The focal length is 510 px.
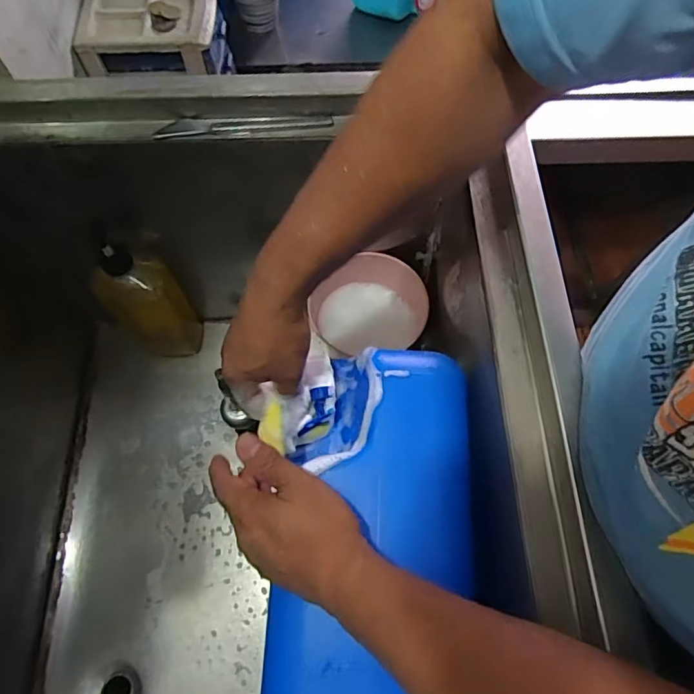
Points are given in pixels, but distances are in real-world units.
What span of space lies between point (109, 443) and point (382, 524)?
0.53 metres

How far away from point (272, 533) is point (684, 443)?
246 millimetres

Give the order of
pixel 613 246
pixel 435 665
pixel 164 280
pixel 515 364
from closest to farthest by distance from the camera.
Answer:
pixel 435 665, pixel 515 364, pixel 164 280, pixel 613 246

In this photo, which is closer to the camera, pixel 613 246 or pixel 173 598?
pixel 173 598

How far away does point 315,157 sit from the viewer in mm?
516

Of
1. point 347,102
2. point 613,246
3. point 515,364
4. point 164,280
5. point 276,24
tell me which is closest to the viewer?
point 515,364

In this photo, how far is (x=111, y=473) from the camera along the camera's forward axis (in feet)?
2.45

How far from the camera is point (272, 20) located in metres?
0.84

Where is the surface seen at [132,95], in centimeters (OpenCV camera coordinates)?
(-19.7, -23.1, 47.1)

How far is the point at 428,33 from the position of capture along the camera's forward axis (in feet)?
0.91

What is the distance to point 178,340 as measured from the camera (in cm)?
78.1

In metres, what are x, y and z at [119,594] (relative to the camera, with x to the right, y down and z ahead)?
(-0.306, 0.334, 0.692)

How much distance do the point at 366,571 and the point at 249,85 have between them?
0.42 metres

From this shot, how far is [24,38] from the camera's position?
0.52 meters

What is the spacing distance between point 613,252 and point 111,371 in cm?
134.9

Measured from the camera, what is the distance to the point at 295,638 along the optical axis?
37.7 centimetres

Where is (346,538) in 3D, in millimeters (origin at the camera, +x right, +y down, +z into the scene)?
(-1, 124, 332)

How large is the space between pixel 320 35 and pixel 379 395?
71.3 centimetres

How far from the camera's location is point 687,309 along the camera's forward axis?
264 millimetres

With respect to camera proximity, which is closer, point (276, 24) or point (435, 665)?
point (435, 665)

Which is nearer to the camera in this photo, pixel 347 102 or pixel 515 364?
pixel 515 364

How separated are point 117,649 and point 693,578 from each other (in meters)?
0.69

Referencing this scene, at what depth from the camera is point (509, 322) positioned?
40.6cm
